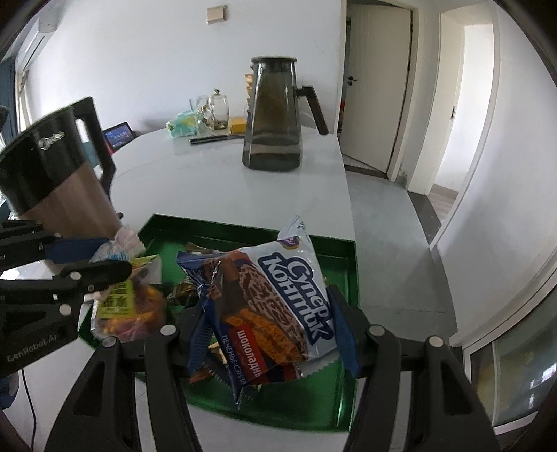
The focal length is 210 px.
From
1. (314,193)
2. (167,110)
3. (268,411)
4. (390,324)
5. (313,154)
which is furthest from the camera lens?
(390,324)

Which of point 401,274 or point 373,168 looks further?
point 373,168

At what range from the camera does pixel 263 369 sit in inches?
2.92

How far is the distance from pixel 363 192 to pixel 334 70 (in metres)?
1.373

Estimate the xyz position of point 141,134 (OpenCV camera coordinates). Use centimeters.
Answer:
(-73.8, -55.6, 93.6)

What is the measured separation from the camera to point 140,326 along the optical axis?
0.518 feet

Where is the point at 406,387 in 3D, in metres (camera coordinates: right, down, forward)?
(0.633, 0.730, 0.670)

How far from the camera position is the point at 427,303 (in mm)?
992

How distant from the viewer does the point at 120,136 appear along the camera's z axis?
804 millimetres

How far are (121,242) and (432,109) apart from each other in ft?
7.200

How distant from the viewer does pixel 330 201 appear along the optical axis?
373 millimetres

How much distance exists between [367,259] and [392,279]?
0.206m

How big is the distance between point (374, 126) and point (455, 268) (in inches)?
64.03

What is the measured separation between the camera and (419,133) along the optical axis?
1.520 meters

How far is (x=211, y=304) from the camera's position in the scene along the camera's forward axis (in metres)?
0.086

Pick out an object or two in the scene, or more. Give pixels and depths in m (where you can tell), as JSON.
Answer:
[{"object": "blue-and-white chocolate biscuit packet", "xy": [279, 306], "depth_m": 0.090}, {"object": "dark glass pitcher", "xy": [275, 115]}, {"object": "green tray", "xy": [343, 259], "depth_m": 0.272}, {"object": "black-and-bronze kettle", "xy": [59, 181]}]

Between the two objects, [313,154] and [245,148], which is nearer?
[245,148]

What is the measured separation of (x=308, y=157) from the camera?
0.504 m
